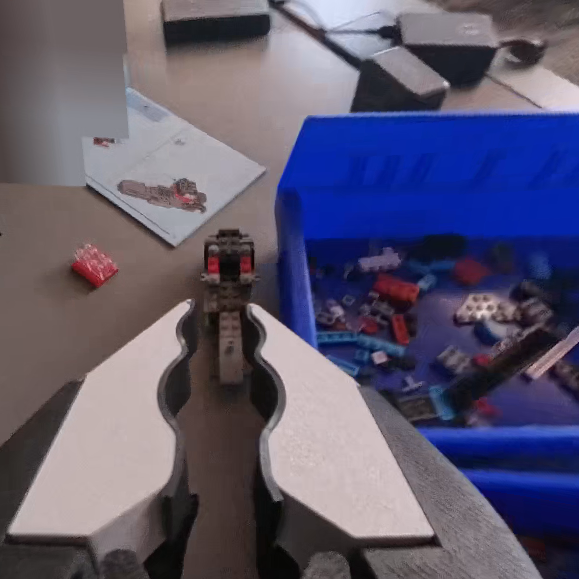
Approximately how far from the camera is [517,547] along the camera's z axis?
6.6 cm

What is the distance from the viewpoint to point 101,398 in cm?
8.3

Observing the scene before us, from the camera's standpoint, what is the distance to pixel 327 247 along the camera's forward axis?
1.181 ft

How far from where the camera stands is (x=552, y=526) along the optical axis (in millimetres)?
236

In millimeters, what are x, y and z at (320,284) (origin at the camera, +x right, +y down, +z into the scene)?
(23, -2, 336)

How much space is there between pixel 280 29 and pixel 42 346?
48.4 cm

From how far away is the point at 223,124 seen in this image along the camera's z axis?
441mm

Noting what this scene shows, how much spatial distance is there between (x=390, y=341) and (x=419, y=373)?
30 mm

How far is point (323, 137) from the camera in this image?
0.298 m

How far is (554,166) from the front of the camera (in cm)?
34.1

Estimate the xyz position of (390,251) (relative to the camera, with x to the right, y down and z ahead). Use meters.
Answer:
(0.080, -0.028, 0.357)

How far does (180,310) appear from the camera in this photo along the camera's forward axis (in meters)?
0.122

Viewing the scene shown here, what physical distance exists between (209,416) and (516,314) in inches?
9.47

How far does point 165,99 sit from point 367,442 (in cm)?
46.8

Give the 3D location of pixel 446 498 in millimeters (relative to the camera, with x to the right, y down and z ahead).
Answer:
(27, 37, 72)

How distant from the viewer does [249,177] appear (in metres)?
0.398

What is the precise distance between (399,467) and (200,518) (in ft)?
0.653
